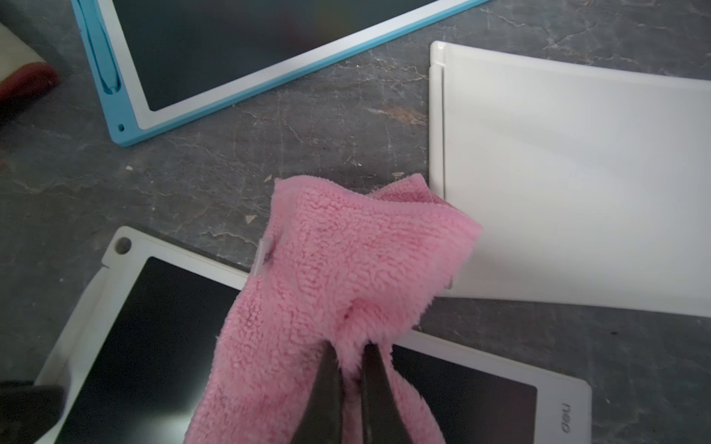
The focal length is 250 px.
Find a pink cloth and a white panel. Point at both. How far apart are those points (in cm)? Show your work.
Pink cloth: pixel (346, 269), depth ≈ 9.1 cm
White panel: pixel (577, 184), depth ≈ 15.4 cm
Gap in the image plane ≈ 14.7 cm
Depth gap = 15.4 - 9.1 = 6.3 cm
Straight-line distance = sqrt(gap in the image plane^2 + depth gap^2) = sqrt(14.7^2 + 6.3^2) = 16.0 cm
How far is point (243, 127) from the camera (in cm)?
15.5
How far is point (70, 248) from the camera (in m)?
0.13
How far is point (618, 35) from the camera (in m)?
0.19
